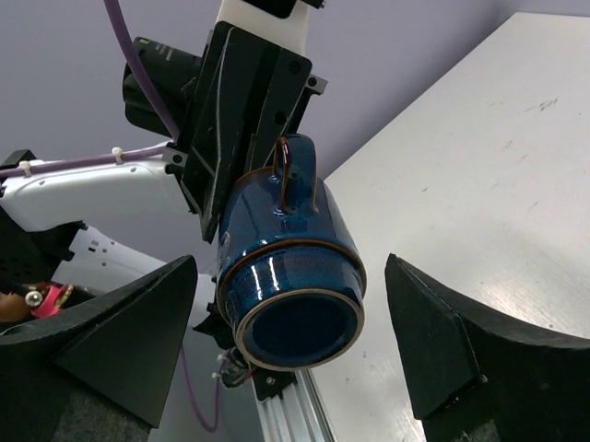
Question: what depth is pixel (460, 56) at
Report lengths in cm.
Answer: The camera is 78.4 cm from pixel (460, 56).

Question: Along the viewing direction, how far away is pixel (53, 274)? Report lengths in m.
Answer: Somewhere near 0.412 m.

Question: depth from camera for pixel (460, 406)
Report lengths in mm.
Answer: Pixel (460, 406) sits about 76 mm away.

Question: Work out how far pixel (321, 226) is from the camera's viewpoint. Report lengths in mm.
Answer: Estimated at 143 mm.

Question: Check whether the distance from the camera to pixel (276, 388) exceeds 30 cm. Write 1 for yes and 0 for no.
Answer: 1

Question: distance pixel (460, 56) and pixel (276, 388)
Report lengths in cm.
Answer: That's roughly 76.0 cm.

